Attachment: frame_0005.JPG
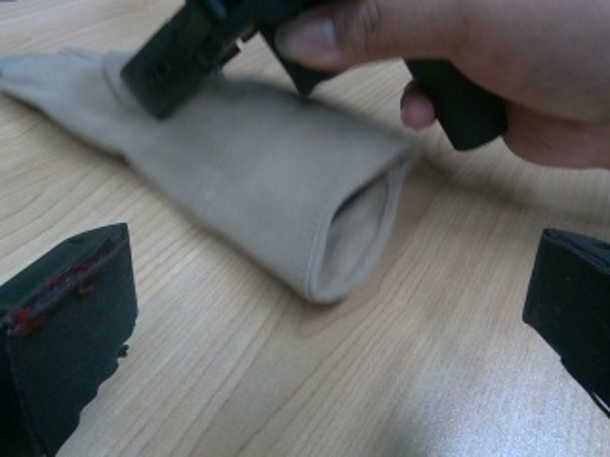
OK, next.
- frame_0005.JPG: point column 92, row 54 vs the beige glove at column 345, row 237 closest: the beige glove at column 345, row 237
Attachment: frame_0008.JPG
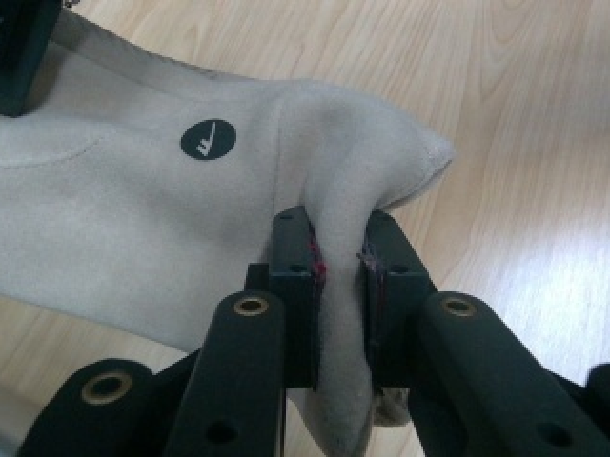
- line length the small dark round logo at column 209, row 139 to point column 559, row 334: 19 cm
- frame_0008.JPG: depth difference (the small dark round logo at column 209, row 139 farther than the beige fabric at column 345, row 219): 4 cm
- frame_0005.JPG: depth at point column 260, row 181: 16 cm
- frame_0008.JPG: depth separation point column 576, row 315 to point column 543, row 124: 4 cm
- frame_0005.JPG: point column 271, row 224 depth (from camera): 15 cm
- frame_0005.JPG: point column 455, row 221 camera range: 18 cm
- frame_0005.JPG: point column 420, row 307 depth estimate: 15 cm
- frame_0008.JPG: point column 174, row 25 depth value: 33 cm
